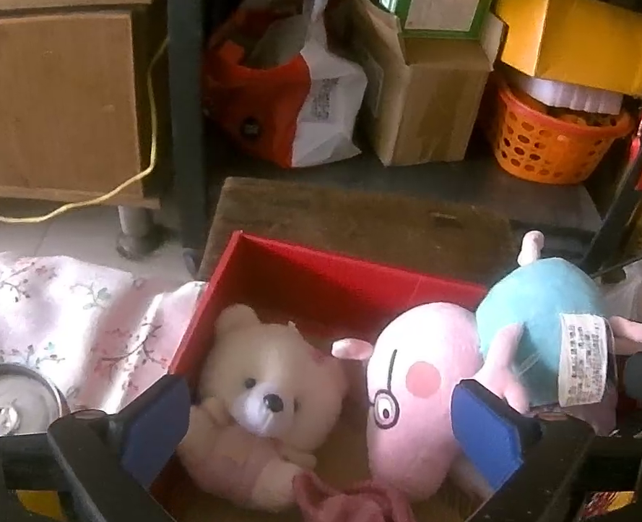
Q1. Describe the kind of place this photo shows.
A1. It shows a cluttered indoor storage area with shelving and assorted containers.

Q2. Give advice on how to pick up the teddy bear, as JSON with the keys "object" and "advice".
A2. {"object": "teddy bear", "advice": "Grip it gently around its soft body and lift it straight up so it clears the sides of the box."}

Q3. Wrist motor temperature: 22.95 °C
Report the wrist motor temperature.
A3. The wrist motor temperature is 22.95 °C.

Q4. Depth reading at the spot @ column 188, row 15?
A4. It's 46.8 centimetres away.

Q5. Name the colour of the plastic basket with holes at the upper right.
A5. The plastic basket is orange.

